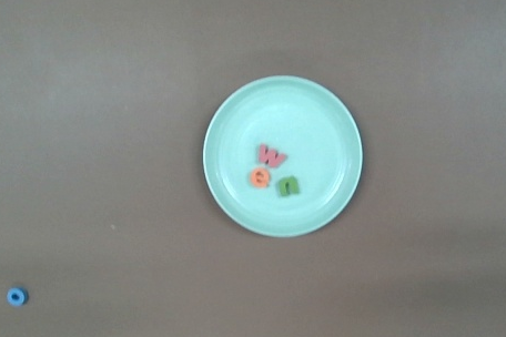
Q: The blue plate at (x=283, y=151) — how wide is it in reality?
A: around 19.9cm
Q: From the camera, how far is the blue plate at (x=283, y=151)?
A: around 55.2cm
